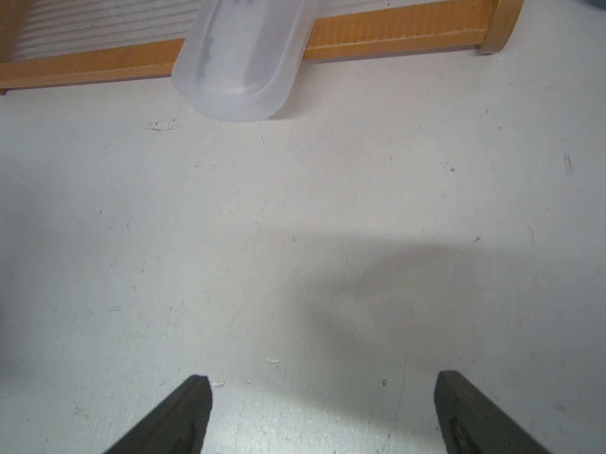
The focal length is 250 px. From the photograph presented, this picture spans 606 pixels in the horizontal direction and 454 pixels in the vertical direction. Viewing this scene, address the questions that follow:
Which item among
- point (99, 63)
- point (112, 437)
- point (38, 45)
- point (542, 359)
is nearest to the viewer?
point (542, 359)

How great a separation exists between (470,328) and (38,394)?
0.283 meters

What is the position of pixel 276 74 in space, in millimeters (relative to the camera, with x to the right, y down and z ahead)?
(-15, -80, 144)

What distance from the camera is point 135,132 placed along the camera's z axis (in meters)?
0.214

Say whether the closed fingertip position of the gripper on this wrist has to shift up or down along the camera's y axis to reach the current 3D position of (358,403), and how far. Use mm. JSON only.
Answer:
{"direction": "down", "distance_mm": 30}

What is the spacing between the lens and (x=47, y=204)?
0.218 m

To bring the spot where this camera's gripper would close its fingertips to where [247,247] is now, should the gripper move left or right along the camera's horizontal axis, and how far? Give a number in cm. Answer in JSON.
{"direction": "left", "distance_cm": 3.8}

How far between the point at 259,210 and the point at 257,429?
0.388 feet

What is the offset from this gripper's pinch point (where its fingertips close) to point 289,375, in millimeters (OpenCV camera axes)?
(-10, 24, 46)

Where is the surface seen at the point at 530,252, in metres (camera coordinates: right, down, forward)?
(0.112, 0.012, 0.128)

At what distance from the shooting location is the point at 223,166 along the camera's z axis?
0.184 metres

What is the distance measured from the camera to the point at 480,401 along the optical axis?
2.87 inches

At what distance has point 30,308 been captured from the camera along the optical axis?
0.194 metres

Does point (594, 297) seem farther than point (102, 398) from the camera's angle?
No

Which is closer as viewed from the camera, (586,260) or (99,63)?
(586,260)

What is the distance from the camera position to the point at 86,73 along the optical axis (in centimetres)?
21.9

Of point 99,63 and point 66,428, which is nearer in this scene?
point 66,428

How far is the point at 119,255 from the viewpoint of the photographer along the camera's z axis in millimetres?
187

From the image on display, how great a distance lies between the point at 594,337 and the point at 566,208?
5.6 cm

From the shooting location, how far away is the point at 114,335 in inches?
6.75

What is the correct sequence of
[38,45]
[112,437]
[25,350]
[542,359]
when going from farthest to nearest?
[38,45] → [25,350] → [112,437] → [542,359]

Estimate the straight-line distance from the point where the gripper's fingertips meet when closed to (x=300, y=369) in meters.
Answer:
0.050

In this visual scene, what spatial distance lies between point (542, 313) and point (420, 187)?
0.078 m

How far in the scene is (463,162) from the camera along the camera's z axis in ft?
0.478

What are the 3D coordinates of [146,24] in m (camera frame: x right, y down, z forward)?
(-0.140, -0.168, 0.226)

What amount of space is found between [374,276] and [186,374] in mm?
126

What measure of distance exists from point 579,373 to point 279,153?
0.183 meters
